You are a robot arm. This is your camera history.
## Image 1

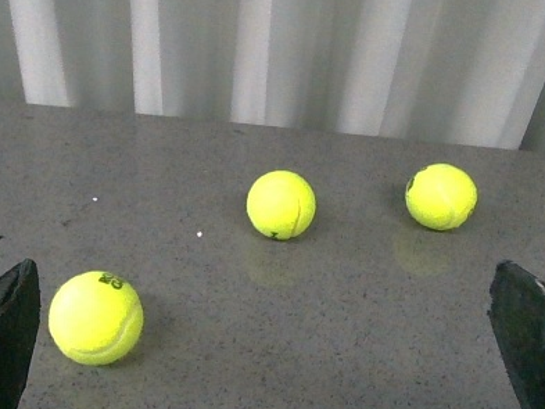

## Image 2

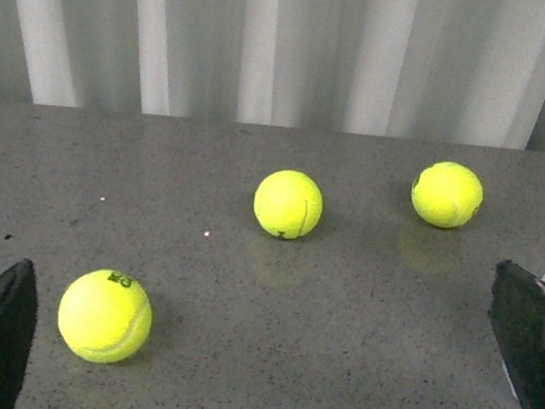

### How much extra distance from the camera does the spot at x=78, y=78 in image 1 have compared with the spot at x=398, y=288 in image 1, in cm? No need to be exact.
20 cm

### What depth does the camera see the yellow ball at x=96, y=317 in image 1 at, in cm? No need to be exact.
37 cm

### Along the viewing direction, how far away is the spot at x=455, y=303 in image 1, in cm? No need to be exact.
51 cm

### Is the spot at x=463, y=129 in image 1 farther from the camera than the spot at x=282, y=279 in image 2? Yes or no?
Yes

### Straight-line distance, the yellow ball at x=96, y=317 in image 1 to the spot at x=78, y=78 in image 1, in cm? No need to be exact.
45 cm

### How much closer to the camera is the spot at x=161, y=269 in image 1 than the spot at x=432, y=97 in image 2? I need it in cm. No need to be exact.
25 cm

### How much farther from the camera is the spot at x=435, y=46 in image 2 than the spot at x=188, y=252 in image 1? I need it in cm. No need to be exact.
18 cm

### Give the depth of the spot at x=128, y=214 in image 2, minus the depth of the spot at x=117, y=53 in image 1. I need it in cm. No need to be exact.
-15 cm

